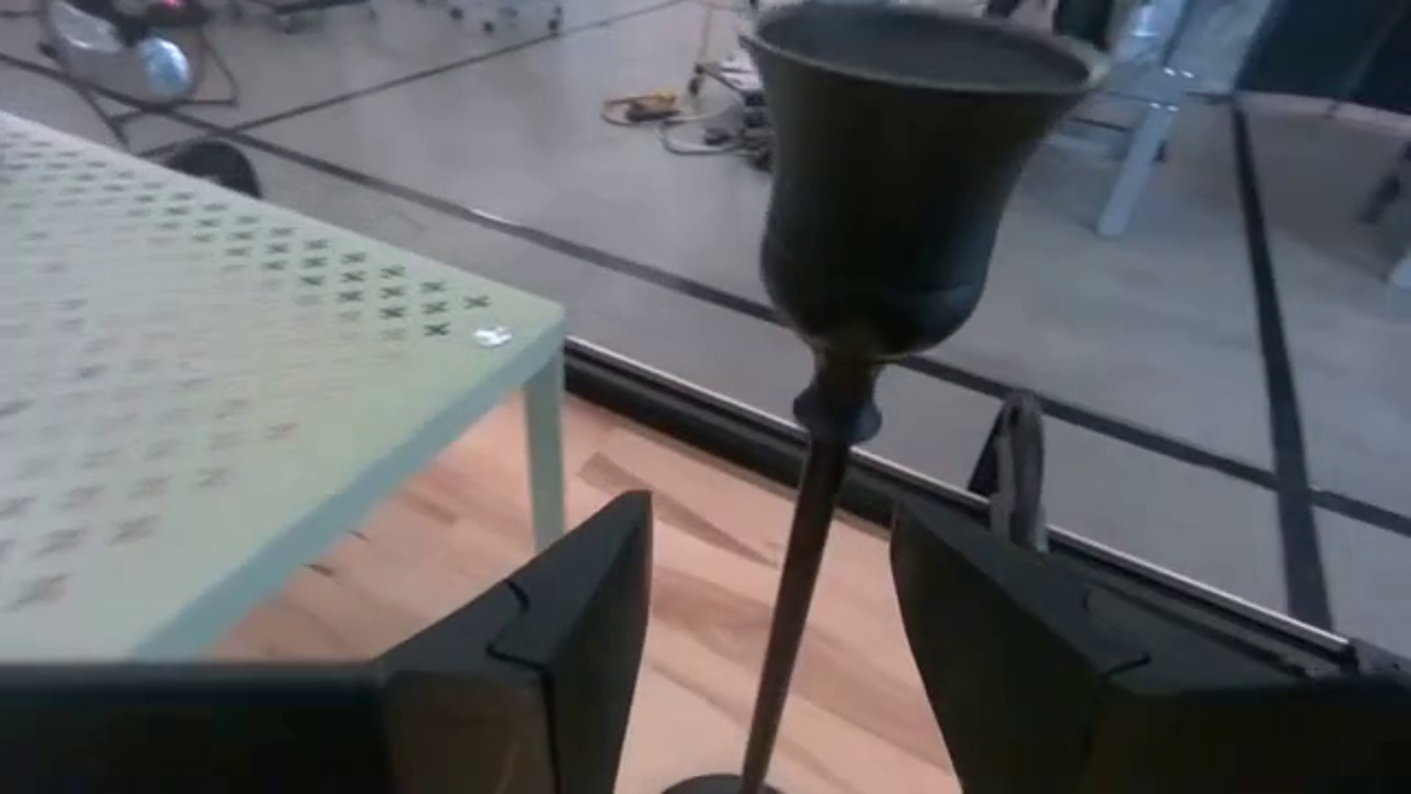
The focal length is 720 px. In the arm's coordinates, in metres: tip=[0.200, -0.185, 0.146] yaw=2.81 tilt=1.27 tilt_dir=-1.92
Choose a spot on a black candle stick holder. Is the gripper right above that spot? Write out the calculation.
Black candle stick holder: at (916, 133)
Where the gripper would land: (747, 703)
Offset right in the image ≈ 0.004 m
Offset up in the image ≈ -0.014 m (measured parallel to the ground, though from here the point appears above the landing spot)
Image right, in the arm's axes = (cos(yaw), sin(yaw)) = (cos(2.81), sin(2.81)) = (-0.946, 0.326)
Image up, in the arm's axes = (-sin(yaw), cos(yaw)) = (-0.326, -0.946)
Move = offset right * image right + offset up * image up = 0.004 * (-0.946, 0.326) + (-0.014) * (-0.326, -0.946) = (0.001, 0.015) m
New position = tip + move = (0.200, -0.185) + (0.001, 0.015) = (0.201, -0.170) m
Distance to move = sqrt(0.001^2 + 0.015^2) = 0.015 m
Lined up (within 0.02 m)? 0.015 < 0.02, so yes
